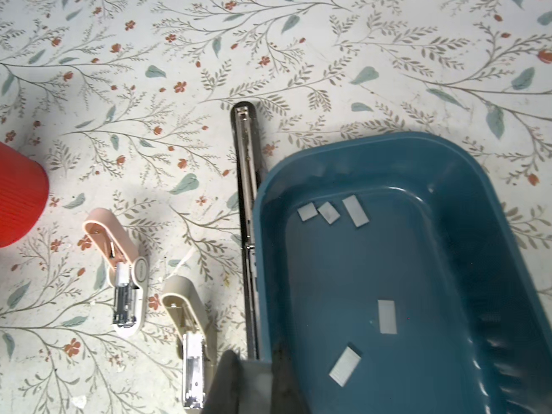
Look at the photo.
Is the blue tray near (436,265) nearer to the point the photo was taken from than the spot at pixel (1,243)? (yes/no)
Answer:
Yes
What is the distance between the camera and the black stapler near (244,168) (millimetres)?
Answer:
265 millimetres
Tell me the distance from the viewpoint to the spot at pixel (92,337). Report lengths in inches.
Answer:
10.2 inches
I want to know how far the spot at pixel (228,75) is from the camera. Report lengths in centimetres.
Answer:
33.8 centimetres
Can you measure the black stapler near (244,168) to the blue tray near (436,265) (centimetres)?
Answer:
18.3 centimetres
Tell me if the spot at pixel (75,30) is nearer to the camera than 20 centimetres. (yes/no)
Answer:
No
